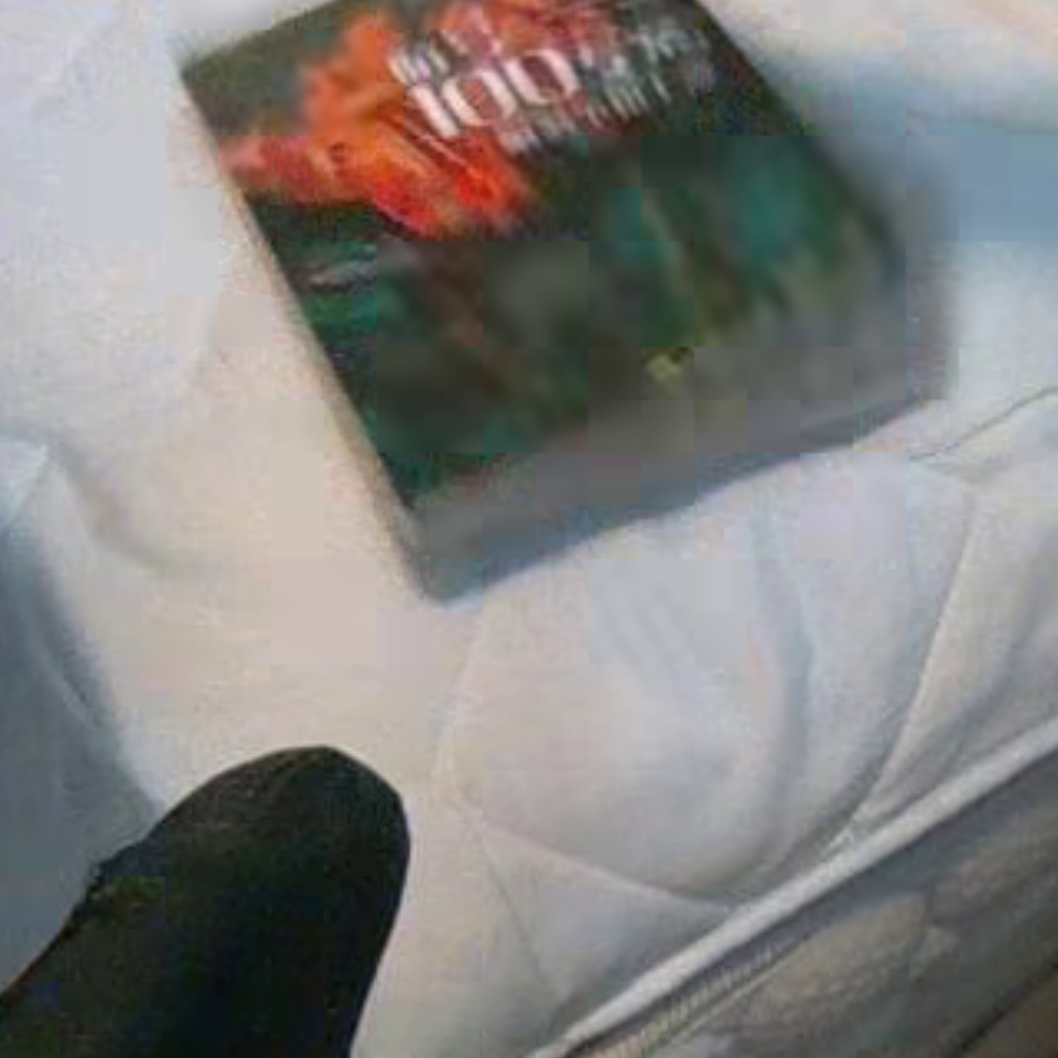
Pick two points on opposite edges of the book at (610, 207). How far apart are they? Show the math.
Real size ≈ 13.8 cm
Edges: (312, 335), (801, 126)
Size in the image = √((801 − 312)² + (335 − 126)²) = 532 px
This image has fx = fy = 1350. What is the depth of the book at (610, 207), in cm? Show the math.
Depth = focal length × real size / size in the image = 1350 × 13.8 / 532 = 35.0 cm
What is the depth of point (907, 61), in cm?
38.2
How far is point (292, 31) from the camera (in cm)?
38.9
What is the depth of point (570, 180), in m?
0.35
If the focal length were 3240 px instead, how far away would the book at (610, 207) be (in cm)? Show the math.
Depth = focal length × real size / size in the image = 3240 × 13.8 / 532 = 84.0 cm
